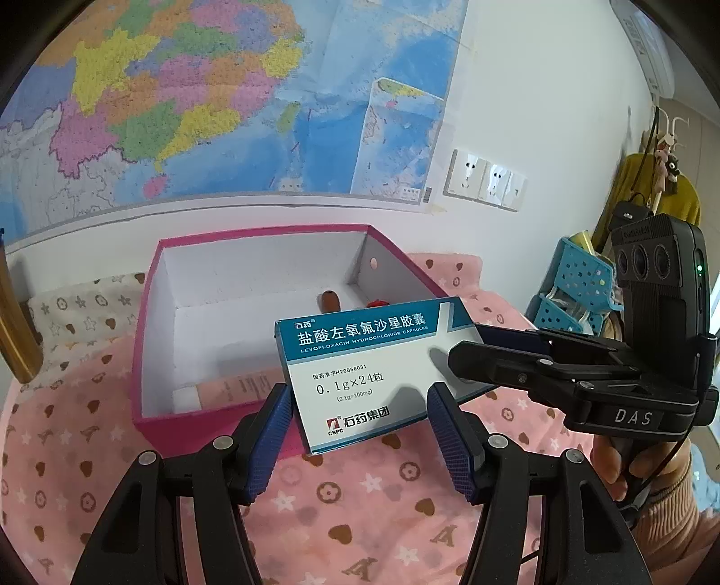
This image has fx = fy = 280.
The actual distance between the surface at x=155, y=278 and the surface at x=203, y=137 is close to 7.0 inches.
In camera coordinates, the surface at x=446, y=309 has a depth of 6.4 inches.
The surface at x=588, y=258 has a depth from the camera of 24.9 inches.
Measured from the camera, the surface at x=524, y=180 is 19.3 inches away.
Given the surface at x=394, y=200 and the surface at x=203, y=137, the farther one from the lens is the surface at x=394, y=200.
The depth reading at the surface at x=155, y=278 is 8.8 inches.
